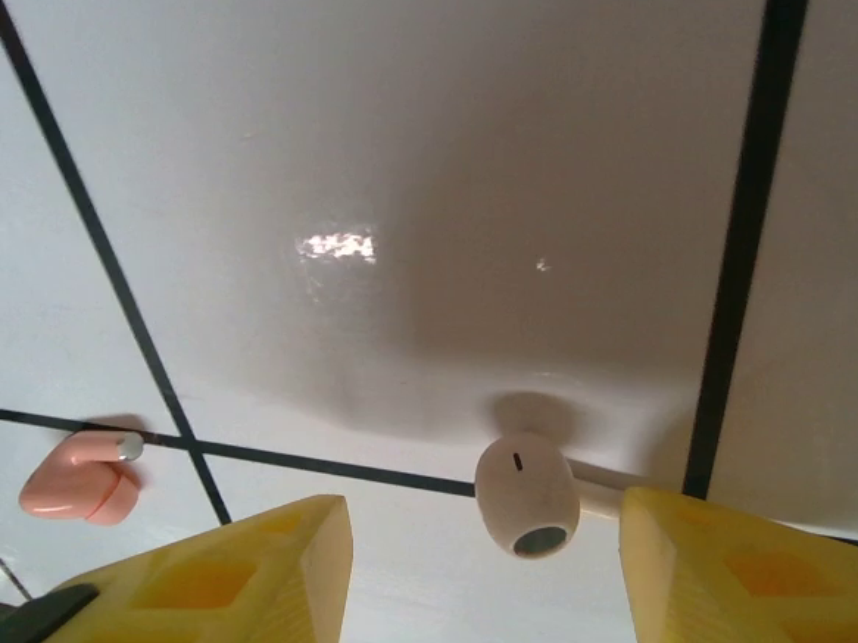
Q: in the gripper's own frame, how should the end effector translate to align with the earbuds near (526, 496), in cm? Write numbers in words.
right one centimetre / up one centimetre
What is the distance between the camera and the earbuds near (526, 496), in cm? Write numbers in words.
nine centimetres
